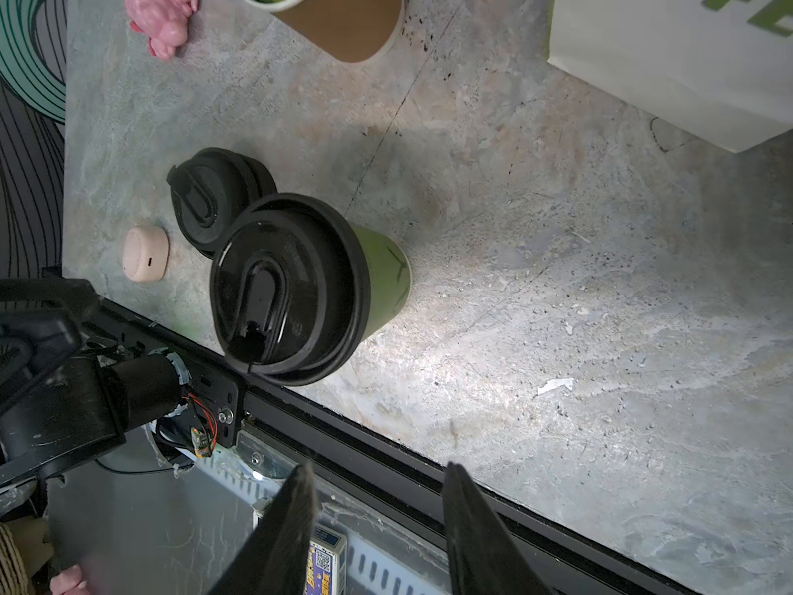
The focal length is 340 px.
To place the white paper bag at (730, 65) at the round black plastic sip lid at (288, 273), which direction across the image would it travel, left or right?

left

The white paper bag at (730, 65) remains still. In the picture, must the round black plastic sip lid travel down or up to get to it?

up

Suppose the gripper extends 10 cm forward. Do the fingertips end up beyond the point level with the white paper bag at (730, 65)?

yep

